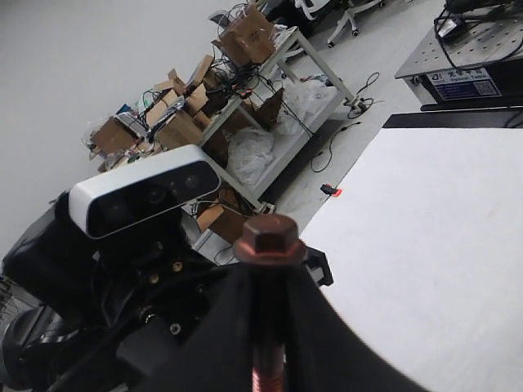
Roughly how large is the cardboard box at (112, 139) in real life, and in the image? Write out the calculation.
Actual span ≈ 30.6 cm
Edges: (102, 150), (124, 128)
Apparent span = √((124 − 102)² + (150 − 128)²) = 31 px
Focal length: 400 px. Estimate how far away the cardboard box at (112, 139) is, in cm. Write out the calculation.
Distance = focal length × actual span / apparent span = 400 × 30.6 / 31 = 394.8 cm
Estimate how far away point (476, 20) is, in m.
0.741
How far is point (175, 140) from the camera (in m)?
2.388
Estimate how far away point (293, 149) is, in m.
2.771
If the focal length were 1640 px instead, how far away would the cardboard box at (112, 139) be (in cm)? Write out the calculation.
Distance = focal length × actual span / apparent span = 1640 × 30.6 / 31 = 1618.8 cm
